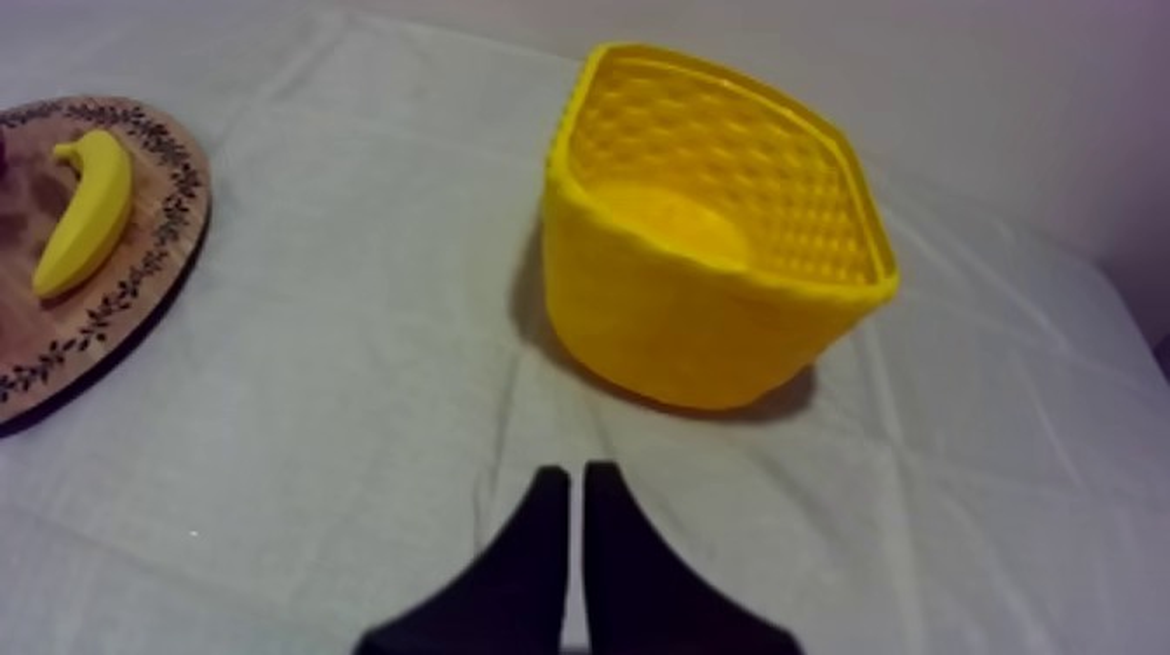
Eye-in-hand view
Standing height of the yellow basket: 105 millimetres
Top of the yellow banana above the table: 33 millimetres
